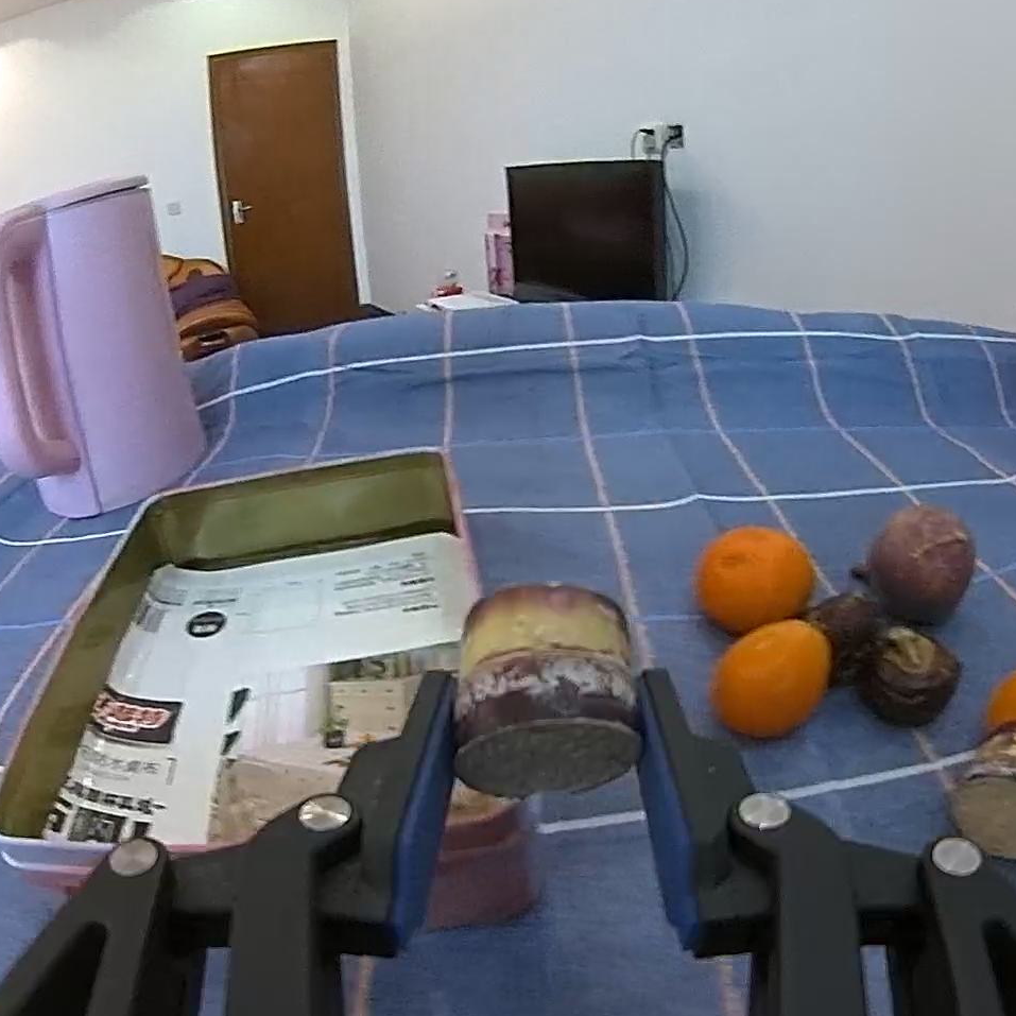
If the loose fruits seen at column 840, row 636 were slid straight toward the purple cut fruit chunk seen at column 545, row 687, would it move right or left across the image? left
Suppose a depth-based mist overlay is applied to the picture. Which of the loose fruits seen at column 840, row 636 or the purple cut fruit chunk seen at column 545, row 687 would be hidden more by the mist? the loose fruits
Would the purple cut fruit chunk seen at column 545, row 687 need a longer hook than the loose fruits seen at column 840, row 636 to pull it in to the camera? no
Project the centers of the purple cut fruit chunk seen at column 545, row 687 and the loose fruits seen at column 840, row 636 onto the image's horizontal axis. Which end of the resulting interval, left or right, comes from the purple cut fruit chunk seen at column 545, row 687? left
